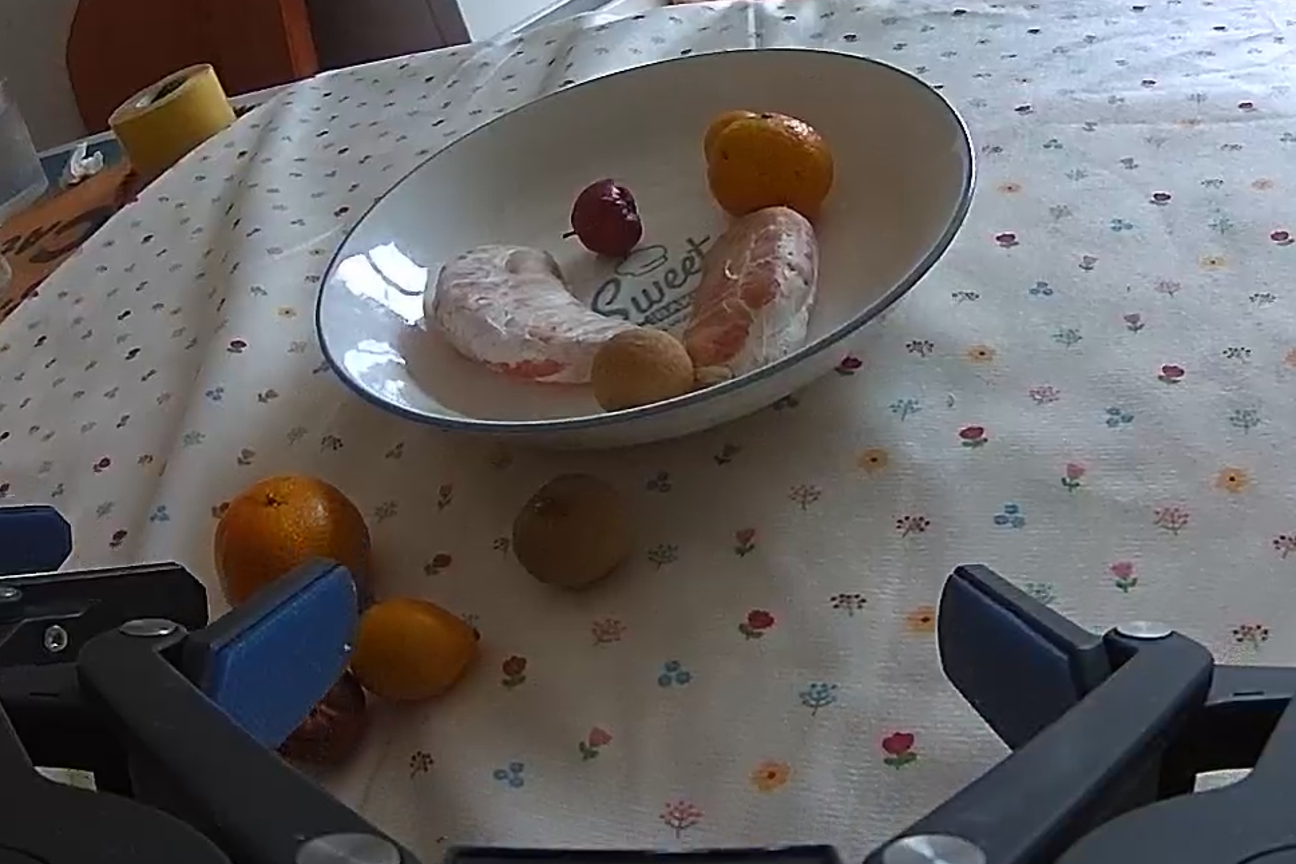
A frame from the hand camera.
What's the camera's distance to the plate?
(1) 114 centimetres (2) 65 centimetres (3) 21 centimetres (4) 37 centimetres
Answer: (4) 37 centimetres
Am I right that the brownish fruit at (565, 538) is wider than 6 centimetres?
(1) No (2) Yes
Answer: (1) No
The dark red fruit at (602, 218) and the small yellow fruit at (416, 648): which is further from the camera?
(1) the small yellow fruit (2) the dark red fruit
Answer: (2) the dark red fruit
